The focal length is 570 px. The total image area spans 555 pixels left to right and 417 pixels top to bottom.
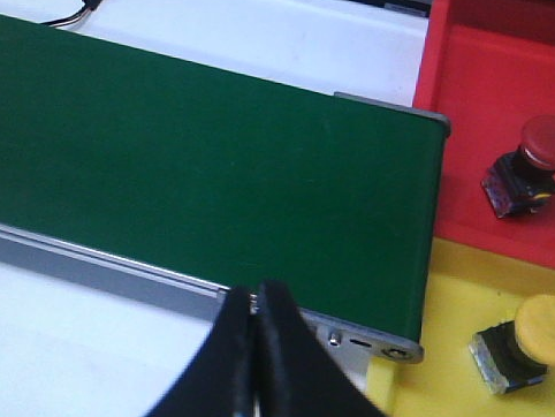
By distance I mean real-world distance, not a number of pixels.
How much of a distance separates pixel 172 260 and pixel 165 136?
3.34 inches

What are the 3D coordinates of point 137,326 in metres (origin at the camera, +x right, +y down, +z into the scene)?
(-0.090, 0.076, 0.369)

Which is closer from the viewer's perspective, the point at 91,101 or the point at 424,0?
the point at 91,101

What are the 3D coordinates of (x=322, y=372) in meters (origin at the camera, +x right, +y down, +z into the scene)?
(0.006, 0.023, 0.082)

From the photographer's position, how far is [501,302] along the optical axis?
392 mm

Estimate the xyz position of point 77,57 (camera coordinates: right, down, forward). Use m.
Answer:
(-0.137, -0.104, 0.379)

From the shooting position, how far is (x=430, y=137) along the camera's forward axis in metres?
0.37

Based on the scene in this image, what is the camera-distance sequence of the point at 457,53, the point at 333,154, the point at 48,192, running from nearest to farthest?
the point at 48,192 → the point at 333,154 → the point at 457,53

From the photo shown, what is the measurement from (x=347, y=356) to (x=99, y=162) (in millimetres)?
194

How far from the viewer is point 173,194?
0.34 meters

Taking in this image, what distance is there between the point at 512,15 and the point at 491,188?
170mm

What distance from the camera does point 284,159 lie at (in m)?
0.35

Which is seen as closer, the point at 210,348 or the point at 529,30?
the point at 210,348

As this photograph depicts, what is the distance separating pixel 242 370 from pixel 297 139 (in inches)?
11.24

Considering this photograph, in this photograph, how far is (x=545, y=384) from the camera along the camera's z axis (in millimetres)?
370

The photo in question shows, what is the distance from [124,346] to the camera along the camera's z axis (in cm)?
36.3

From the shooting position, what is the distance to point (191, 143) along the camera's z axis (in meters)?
0.35

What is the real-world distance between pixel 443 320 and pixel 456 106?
18.2 centimetres

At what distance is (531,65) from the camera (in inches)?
19.49

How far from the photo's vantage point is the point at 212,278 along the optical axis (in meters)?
0.31

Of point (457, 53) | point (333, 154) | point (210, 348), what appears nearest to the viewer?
point (210, 348)

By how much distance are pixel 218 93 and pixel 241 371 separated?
1.011 ft

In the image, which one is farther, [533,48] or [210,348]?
[533,48]
